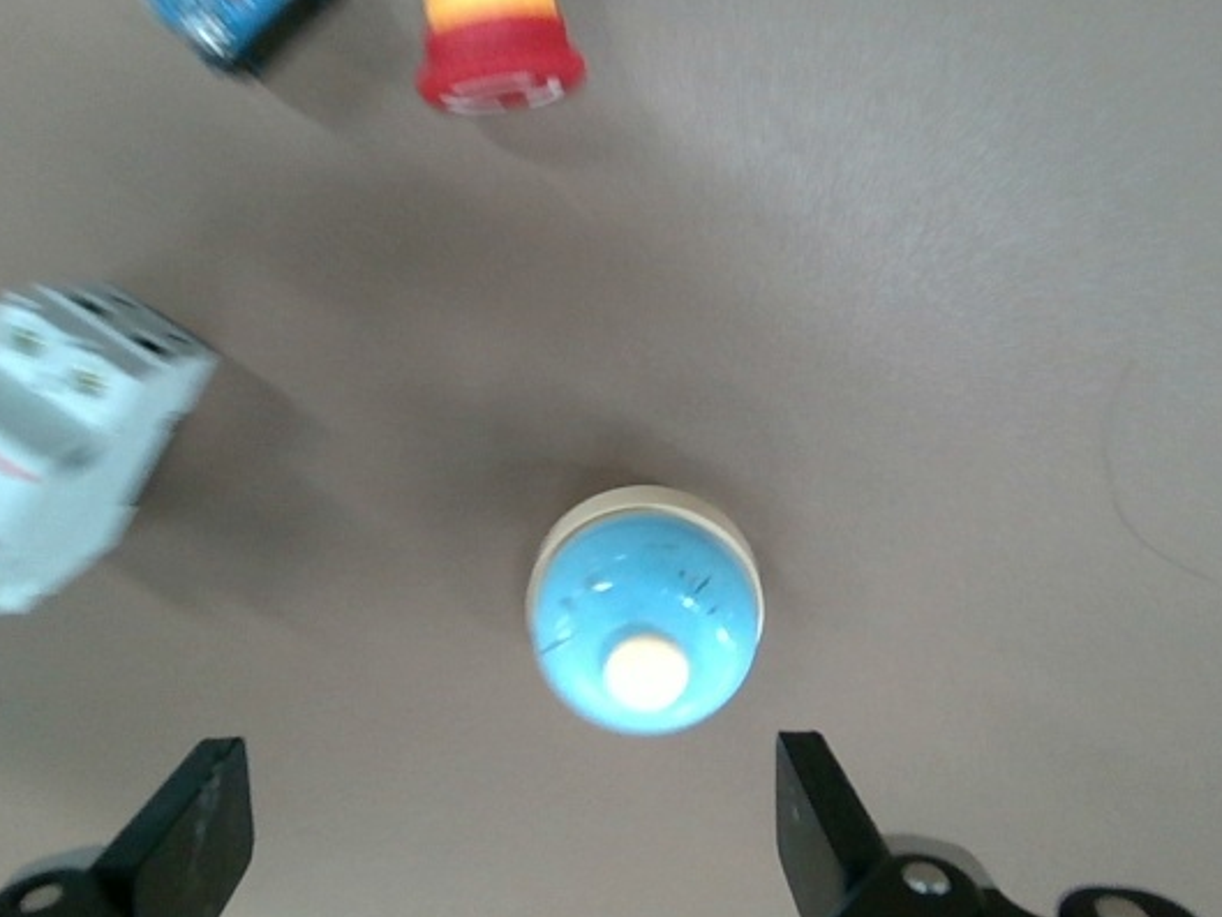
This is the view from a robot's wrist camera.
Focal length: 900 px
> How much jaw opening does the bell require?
2.4 inches
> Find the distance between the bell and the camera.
8.4 inches
